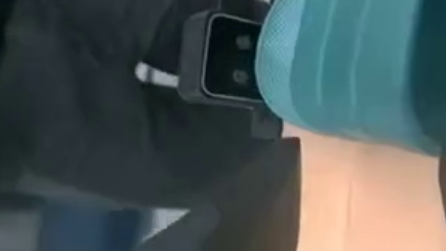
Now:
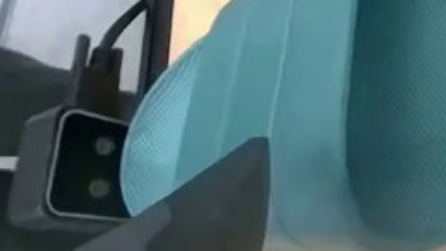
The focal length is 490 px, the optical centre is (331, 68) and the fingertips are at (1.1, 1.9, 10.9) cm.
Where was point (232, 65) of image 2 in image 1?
out of view
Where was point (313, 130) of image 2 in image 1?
[386, 52]
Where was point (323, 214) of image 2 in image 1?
[391, 120]
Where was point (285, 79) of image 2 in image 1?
[371, 4]
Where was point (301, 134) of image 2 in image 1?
[378, 55]
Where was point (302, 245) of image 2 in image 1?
[382, 139]
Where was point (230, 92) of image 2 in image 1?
[332, 10]
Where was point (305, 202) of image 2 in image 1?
[377, 111]
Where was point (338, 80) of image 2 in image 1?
[409, 12]
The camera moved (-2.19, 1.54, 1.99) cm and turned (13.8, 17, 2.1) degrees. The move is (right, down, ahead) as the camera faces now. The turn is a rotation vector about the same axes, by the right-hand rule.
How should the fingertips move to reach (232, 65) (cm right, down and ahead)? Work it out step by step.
In image 1: out of view, so can't triangulate
Depth by eye ≈ 16.1 cm
Right of the camera = (x − centre x) × depth ÷ focal length = (232 − 331) × 16.1 ÷ 490 = -3.3 cm
Down from the camera = (y − centre y) × depth ÷ focal length = (65 − 68) × 16.1 ÷ 490 = -0.1 cm
Offset = (right, down, depth) − fingertips = (-3.3, -0.1, 16.1) − (1.1, 1.9, 10.9) = (-4.4, -2.0, 5.2) cm
Is that point where the fingertips would close? no
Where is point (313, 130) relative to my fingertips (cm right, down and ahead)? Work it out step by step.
In image 1: (386, 52)
Lens distortion: small
With the camera's turn undone = (386, 52) rotated by (-13.8, -17, -2.1) degrees = (240, 174)
Disparity in x = 240 − 313 = -73 px
Pixels from centre = 240 − 331 = -91 px
Depth = (focal length × move right − pixels from centre × move ahead) ÷ disparity = (490 × (-2.19) − (-91) × 1.99) ÷ (-73) = (-1073.1 − (-181.09)) ÷ (-73) = -892.01 ÷ (-73) = 12.2 cm
Right of the camera = (x − centre x) × depth ÷ focal length = (313 − 331) × 12.2 ÷ 490 = -0.4 cm
Down from the camera = (y − centre y) × depth ÷ focal length = (130 − 68) × 12.2 ÷ 490 = 1.5 cm
Offset = (right, down, depth) − fingertips = (-0.4, 1.5, 12.2) − (1.1, 1.9, 10.9) = (-1.5, -0.4, 1.3) cm
Is that point where the fingertips would close? maybe
